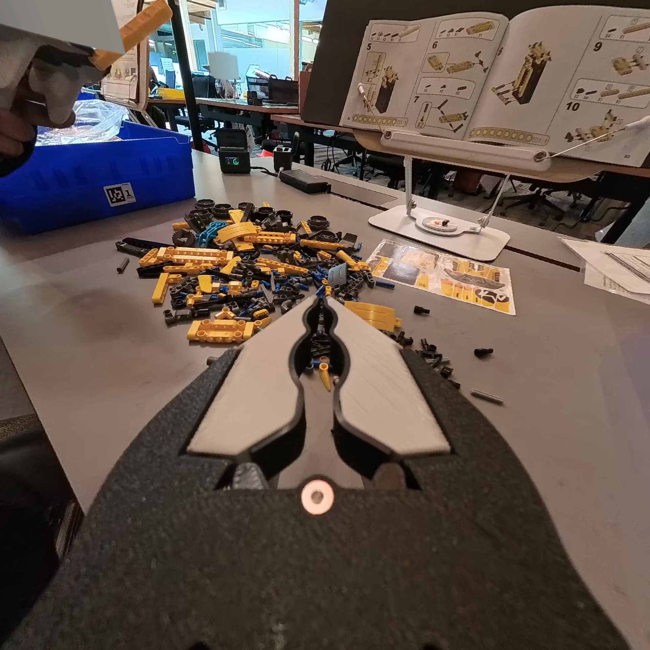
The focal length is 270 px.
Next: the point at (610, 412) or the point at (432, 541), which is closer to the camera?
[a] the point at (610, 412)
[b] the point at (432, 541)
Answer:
b
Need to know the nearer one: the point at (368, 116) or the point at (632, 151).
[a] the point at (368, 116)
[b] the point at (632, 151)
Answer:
b
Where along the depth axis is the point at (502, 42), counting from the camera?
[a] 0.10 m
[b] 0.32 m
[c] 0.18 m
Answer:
b
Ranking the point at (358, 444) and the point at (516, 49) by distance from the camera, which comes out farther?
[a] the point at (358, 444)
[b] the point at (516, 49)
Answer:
b
